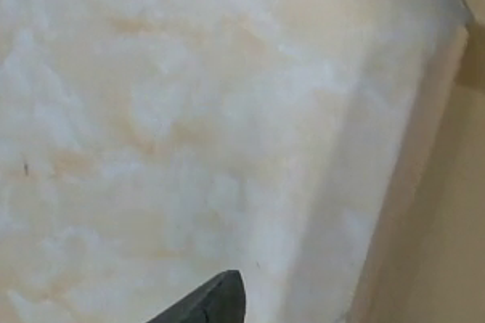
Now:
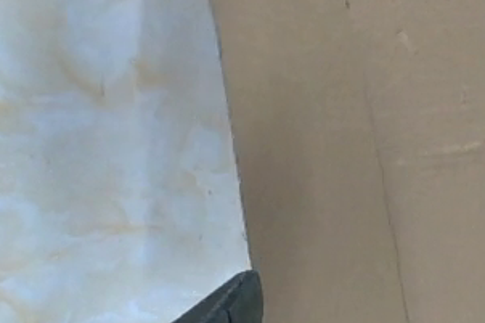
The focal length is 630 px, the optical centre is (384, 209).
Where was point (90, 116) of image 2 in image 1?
[142, 166]
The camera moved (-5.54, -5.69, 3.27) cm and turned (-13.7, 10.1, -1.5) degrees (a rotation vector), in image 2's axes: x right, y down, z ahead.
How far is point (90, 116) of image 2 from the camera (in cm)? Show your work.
In image 1: (142, 166)
Lens distortion: small
Without the rotation = (142, 166) rotated by (13.7, -10.1, 1.5) degrees = (-10, -12)
Parallax in y = -12 − 116 = -128 px
Pixels from centre = -12 − 209 = -221 px
Depth = (focal length × move down − pixels from centre × move ahead) ÷ parallax = (630 × (-5.69) − (-221) × 3.27) ÷ (-128) = (-3584.7 − (-722.67)) ÷ (-128) = -2862.03 ÷ (-128) = 22.4 cm
